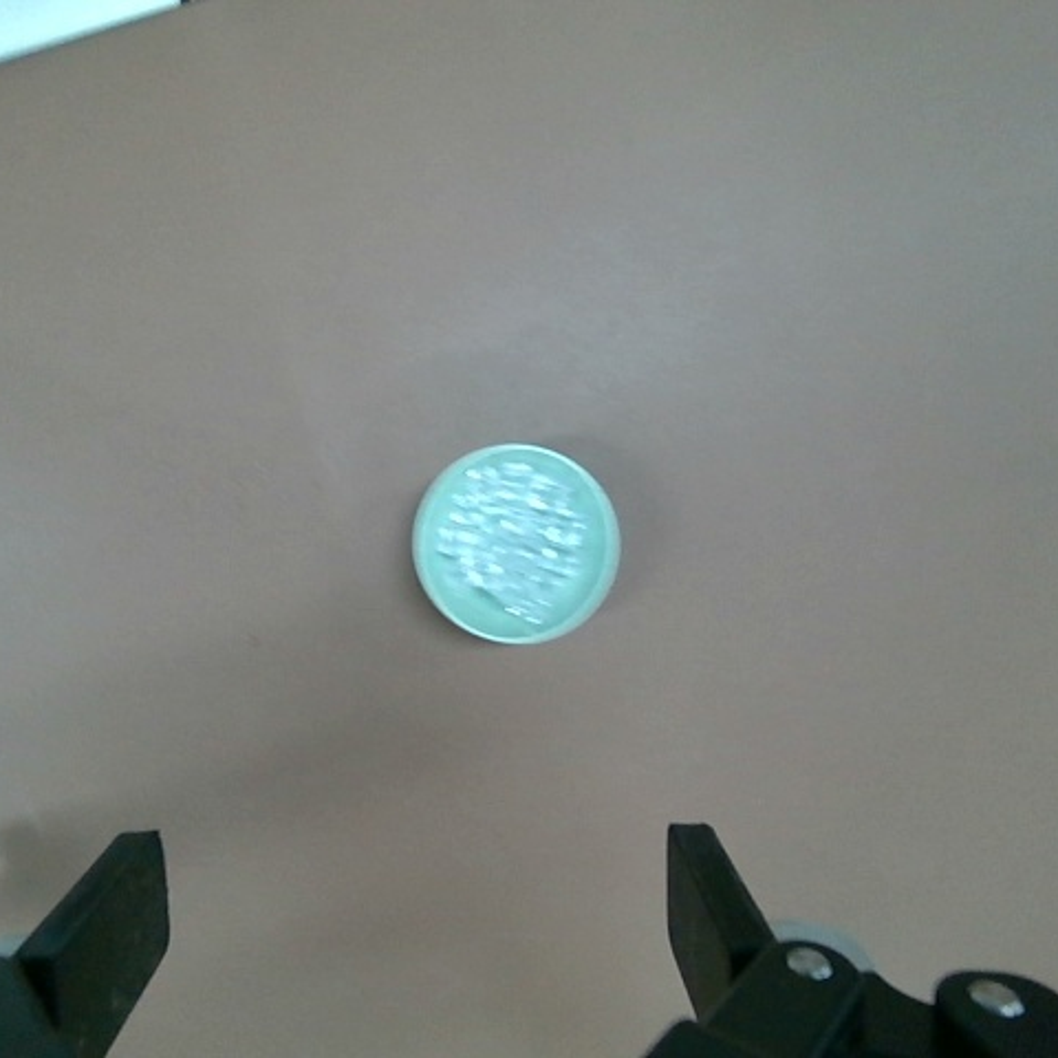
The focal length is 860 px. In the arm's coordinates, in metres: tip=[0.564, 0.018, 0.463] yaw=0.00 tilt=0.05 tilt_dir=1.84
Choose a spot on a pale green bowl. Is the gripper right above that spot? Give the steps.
Pale green bowl: pixel (472, 607)
Spot straight below the gripper: (461, 573)
Gap right in the image ≈ 0.008 m
Gap up in the image ≈ -0.023 m
Image right, in the arm's axes = (cos(yaw), sin(yaw)) = (cos(0.00), sin(0.00)) = (1.000, 0.000)
Image up, in the arm's axes = (-sin(yaw), cos(yaw)) = (0.000, 1.000)
Move = gap right · image right + gap up · image up = 0.008 · (1.000, 0.000) + (-0.023) · (0.000, 1.000) = (0.008, -0.023) m
Goal = tip + move = (0.564, 0.018) + (0.008, -0.023) = (0.572, -0.005) m
Distance to move = √(0.008² + (-0.023)²) = 0.024 m
Lined up (within 0.02 m)? 0.024 ≥ 0.02, so no
